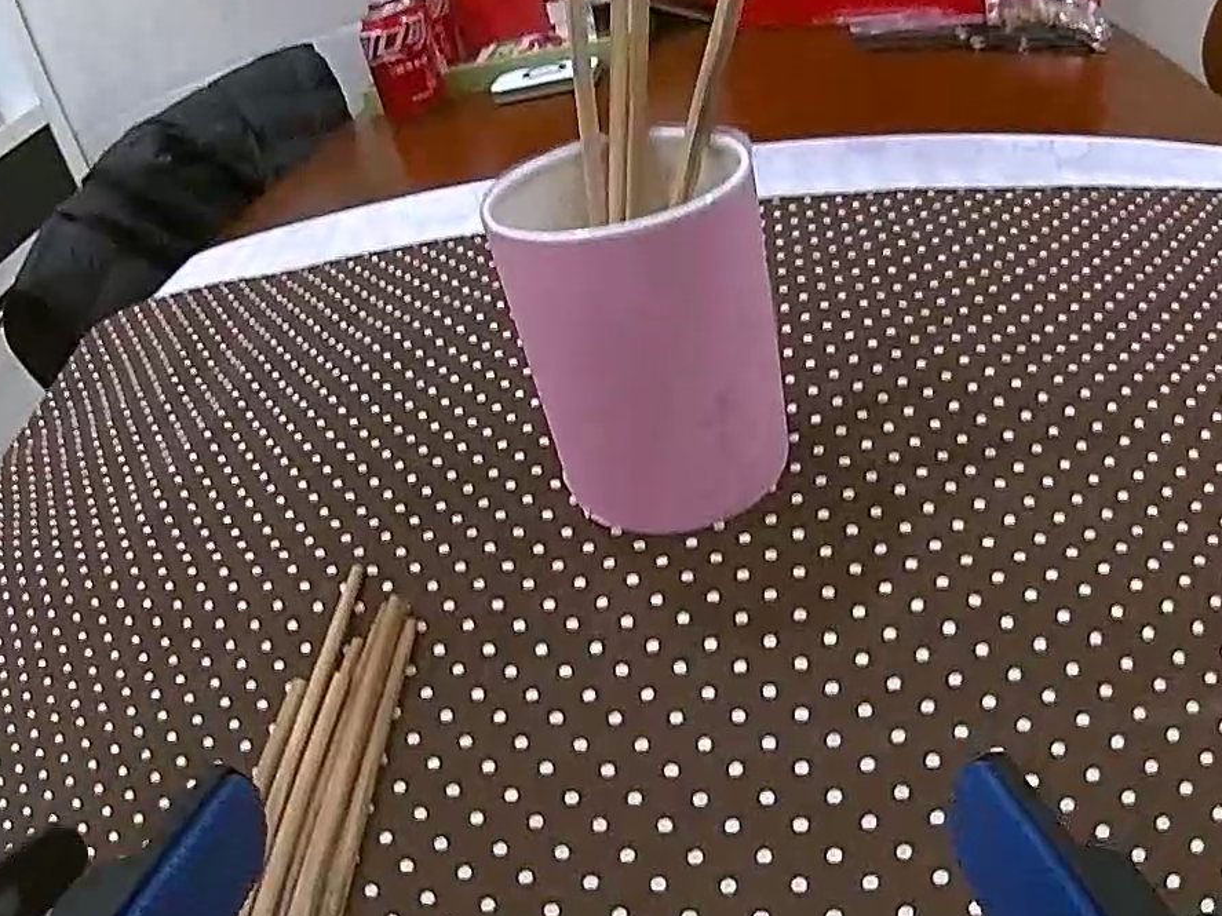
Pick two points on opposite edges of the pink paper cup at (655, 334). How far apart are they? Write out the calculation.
True span ~ 7.5 cm
Edge pixels: (525, 354), (774, 316)
Span in the image = sqrt((774 - 525)**2 + (354 - 316)**2) = 252 px
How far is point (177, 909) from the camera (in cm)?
8.1
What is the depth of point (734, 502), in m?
0.28
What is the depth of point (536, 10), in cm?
81.7
